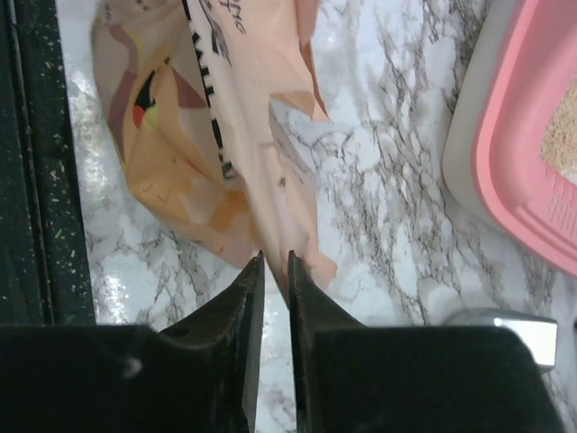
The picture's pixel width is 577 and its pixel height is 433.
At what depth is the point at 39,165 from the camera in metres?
0.285

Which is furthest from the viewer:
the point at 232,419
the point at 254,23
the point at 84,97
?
the point at 84,97

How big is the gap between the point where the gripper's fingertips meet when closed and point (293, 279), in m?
0.035

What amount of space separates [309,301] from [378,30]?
1.138ft

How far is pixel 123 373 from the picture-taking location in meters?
0.033

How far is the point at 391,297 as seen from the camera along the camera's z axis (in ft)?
1.183

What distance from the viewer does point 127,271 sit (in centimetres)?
29.6

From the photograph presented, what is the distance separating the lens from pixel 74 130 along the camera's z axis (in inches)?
11.25

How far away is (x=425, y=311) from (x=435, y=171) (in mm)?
148

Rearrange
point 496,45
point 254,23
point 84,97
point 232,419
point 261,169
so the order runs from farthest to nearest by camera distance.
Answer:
1. point 496,45
2. point 84,97
3. point 254,23
4. point 261,169
5. point 232,419

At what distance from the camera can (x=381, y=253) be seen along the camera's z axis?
35.7 centimetres

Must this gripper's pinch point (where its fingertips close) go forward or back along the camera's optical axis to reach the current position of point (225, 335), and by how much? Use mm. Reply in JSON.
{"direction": "back", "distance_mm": 78}

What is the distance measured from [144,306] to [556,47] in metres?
0.387

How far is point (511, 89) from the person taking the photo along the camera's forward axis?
284 mm

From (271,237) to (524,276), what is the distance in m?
0.389

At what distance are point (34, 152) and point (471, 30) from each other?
447mm

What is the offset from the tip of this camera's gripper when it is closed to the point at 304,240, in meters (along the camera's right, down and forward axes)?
(0.012, -0.010, 0.007)

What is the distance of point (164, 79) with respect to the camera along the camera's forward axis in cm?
17.5

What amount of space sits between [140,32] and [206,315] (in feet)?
0.596

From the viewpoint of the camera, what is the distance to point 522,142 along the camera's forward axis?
0.894 feet

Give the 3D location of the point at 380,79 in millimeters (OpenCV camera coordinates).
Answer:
(91, -140, 357)

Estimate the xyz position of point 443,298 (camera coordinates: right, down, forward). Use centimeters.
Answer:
(16.3, 8.5, 37.6)

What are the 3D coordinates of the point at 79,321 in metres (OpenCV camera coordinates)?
(-0.173, 0.085, 0.287)

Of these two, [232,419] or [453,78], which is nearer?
[232,419]

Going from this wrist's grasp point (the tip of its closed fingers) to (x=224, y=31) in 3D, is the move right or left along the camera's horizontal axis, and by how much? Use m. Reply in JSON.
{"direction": "left", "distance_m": 0.024}

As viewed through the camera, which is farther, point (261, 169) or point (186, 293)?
point (186, 293)

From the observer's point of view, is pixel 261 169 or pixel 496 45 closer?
pixel 261 169
